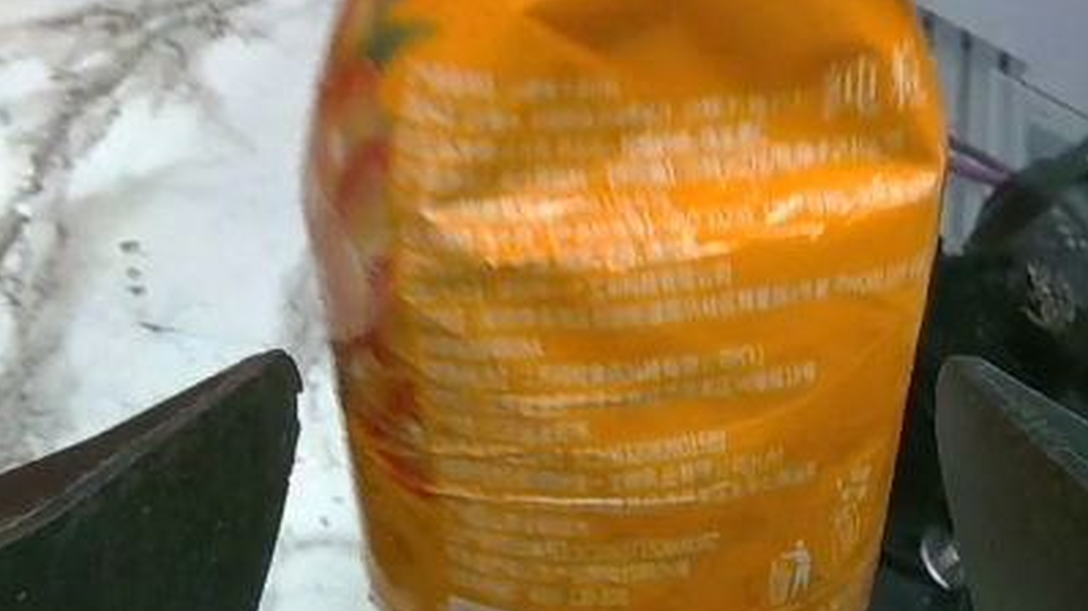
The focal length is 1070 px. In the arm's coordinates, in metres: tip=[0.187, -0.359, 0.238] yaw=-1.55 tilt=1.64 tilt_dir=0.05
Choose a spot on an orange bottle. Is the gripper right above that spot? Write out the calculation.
Orange bottle: pixel (628, 137)
Where the gripper would land: (615, 383)
Offset right in the image ≈ -0.018 m
Offset up in the image ≈ -0.016 m (measured parallel to the ground, though from here the point appears above the landing spot)
Image right, in the arm's axes = (cos(yaw), sin(yaw)) = (cos(-1.55), sin(-1.55)) = (0.021, -1.000)
Image up, in the arm's axes = (-sin(yaw), cos(yaw)) = (1.000, 0.021)
Move = offset right × image right + offset up × image up = -0.018 × (0.021, -1.000) + (-0.016) × (1.000, 0.021) = (-0.016, 0.018) m
New position = tip + move = (0.187, -0.359) + (-0.016, 0.018) = (0.171, -0.341) m
Length of the move = √((-0.016)² + 0.018²) = 0.024 m
Lined up (within 0.02 m)? 0.024 ≥ 0.02, so no
